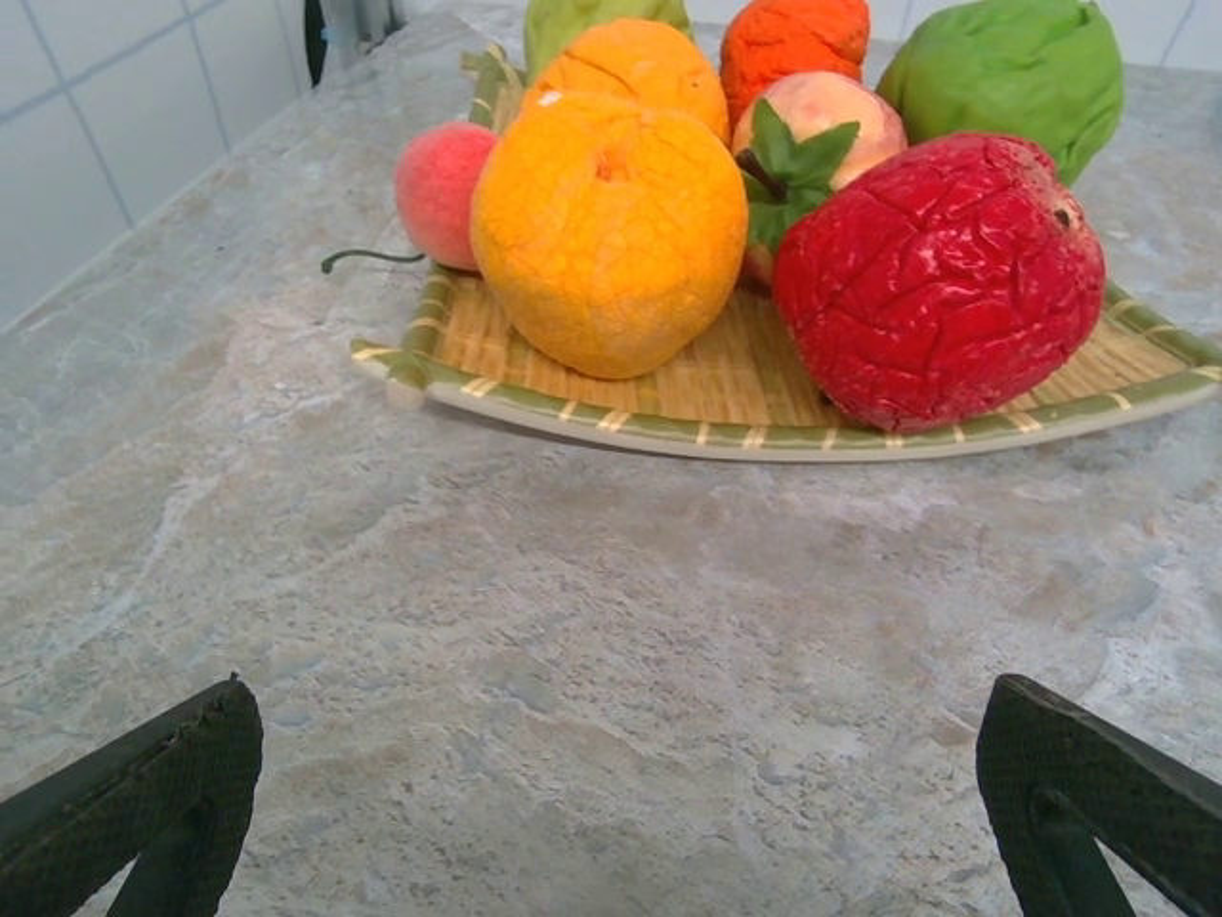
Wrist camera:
The arm nudges the orange fruit at column 608, row 205 directly toward the red fruit at column 944, row 281. In which image direction does the orange fruit at column 608, row 205 move, right or left? Answer: right
If the red fruit at column 944, row 281 should be pushed away from the orange fruit at column 608, row 205, do the fingers go on its right or left side in the camera image? Answer: left
